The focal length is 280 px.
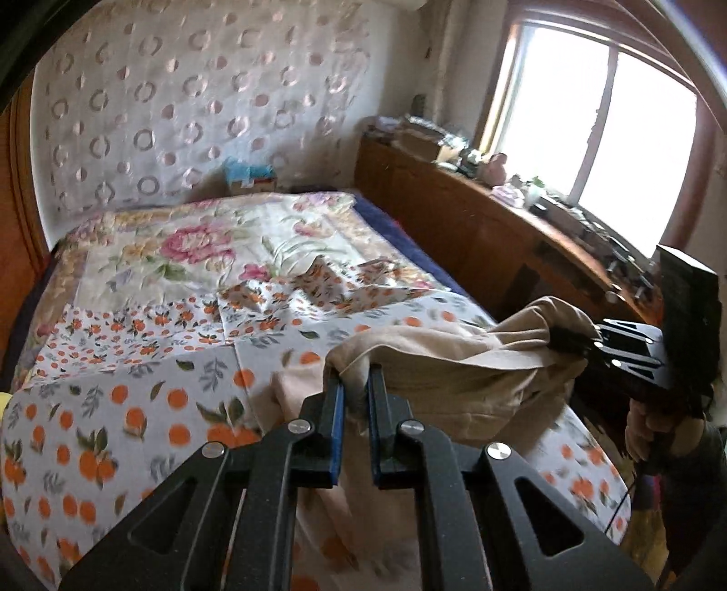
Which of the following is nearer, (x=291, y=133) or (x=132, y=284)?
(x=132, y=284)

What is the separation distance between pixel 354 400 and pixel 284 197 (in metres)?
1.276

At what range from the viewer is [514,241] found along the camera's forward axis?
120.4 centimetres

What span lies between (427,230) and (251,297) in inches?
50.11

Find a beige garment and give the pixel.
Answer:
[455, 364]

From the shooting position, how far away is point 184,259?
74.6 centimetres

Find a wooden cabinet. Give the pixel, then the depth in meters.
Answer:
(477, 227), 1.355 meters

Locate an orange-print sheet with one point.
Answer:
[114, 409]

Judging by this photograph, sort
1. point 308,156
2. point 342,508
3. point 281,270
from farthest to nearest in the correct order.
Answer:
point 308,156 → point 281,270 → point 342,508

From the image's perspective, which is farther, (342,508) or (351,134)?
(351,134)

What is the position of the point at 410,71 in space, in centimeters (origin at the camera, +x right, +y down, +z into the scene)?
(42.5, -184.3, 160.0)

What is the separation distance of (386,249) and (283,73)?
1.398 m

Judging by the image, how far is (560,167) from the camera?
1.223m

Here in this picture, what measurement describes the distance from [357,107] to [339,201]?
1016mm

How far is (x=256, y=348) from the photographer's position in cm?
26.4

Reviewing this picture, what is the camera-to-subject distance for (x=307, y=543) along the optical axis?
0.144 meters

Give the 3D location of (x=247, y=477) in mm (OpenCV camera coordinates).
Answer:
(-29, 46, 63)

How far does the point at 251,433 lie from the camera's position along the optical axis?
0.657 ft

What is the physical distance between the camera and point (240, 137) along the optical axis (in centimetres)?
146.8

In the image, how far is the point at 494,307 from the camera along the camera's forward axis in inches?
54.50
